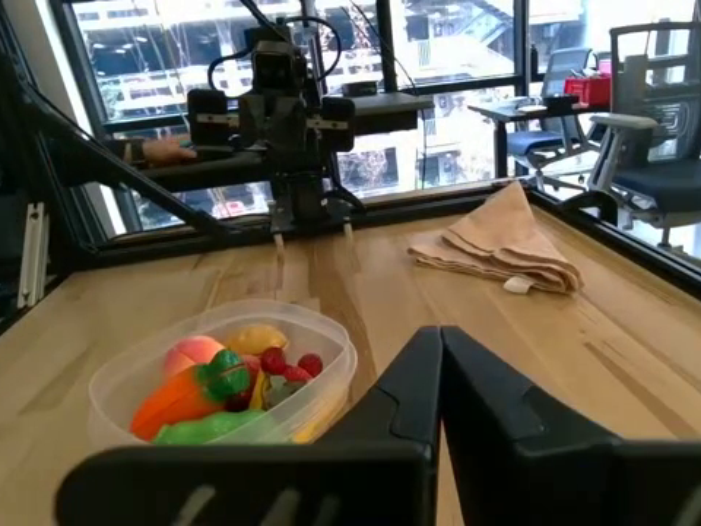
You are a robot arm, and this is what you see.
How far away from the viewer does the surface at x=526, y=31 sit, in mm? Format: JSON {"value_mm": 3500}
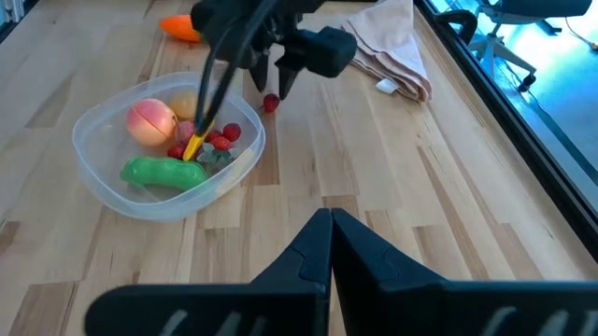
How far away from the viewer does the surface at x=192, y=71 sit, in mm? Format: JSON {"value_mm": 443}
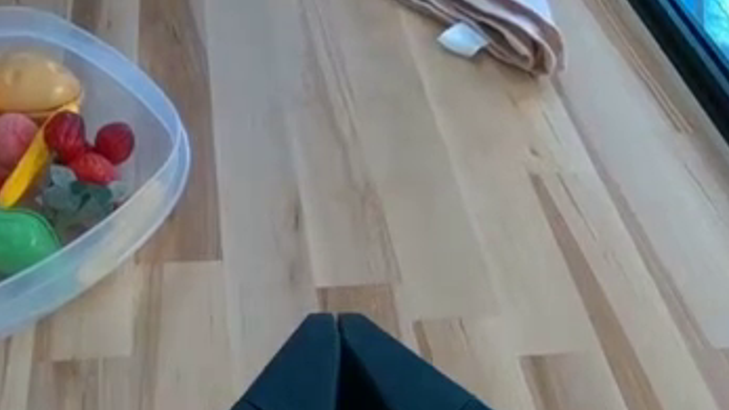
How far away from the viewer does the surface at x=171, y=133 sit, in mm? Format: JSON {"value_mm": 320}
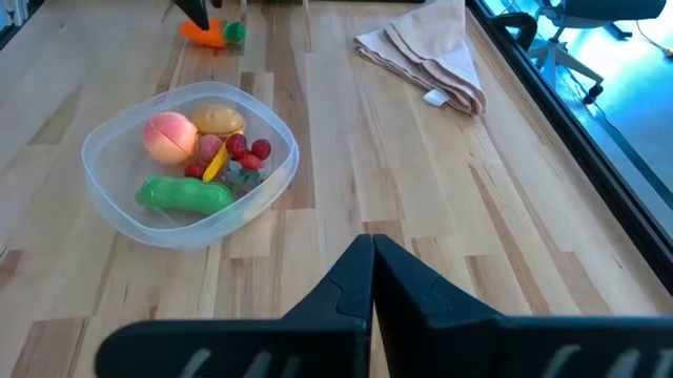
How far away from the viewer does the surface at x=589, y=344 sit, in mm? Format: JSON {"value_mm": 36}
